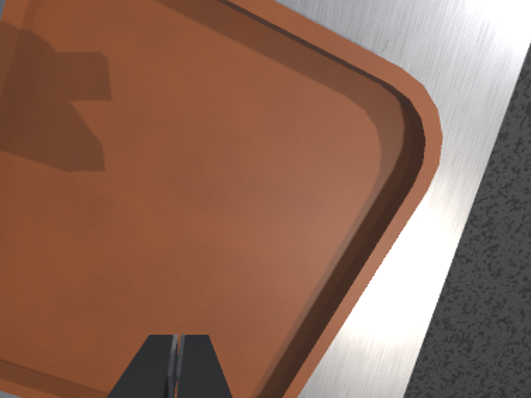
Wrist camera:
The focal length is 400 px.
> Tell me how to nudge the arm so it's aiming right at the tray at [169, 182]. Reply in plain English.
Just 0.4 in left and 1.0 in up.
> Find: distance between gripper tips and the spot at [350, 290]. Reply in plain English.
roughly 4.6 in
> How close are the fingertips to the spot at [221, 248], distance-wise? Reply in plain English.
Around 3.5 in to the spot at [221, 248].
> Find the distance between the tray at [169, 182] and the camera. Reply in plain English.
Approximately 7.7 in.
